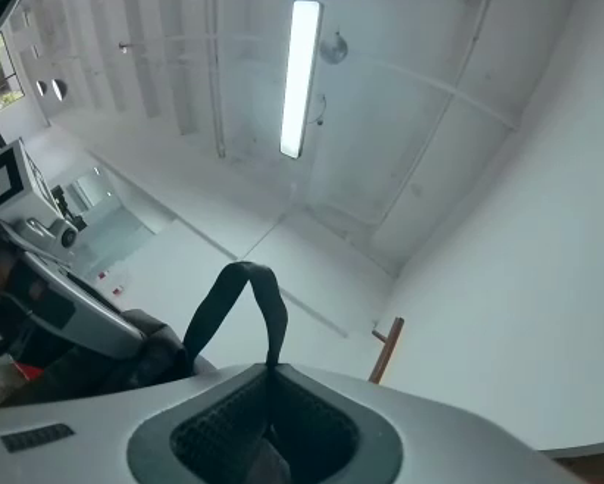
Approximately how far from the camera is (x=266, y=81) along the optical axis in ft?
6.939

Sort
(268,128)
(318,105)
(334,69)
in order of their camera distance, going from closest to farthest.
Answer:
1. (334,69)
2. (318,105)
3. (268,128)

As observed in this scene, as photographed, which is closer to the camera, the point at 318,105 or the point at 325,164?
the point at 318,105

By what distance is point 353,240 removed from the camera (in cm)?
252.8

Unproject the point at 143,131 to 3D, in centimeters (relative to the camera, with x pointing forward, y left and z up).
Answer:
(335.5, 289.4, 213.0)

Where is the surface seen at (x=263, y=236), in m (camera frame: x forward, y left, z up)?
(2.411, 0.416, 0.067)

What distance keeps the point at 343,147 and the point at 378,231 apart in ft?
2.958

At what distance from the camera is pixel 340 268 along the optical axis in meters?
2.307

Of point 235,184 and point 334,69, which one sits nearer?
point 334,69

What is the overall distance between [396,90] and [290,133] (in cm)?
91.0

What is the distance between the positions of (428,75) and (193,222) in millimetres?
2535

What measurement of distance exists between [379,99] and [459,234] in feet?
3.777

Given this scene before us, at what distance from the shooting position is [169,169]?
287.3 centimetres

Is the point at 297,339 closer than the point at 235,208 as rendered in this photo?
Yes

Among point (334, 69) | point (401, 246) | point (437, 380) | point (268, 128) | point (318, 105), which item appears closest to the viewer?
point (437, 380)

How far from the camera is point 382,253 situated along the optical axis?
2.413 m

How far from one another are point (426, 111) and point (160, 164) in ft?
11.137

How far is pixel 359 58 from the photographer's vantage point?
4.694ft

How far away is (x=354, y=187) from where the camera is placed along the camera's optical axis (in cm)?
225.2

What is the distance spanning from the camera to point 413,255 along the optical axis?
216.6 centimetres

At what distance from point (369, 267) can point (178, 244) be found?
2081 millimetres

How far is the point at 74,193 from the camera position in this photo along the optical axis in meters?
3.082

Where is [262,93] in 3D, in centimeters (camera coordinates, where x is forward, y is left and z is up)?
(224.2, 40.7, 167.1)
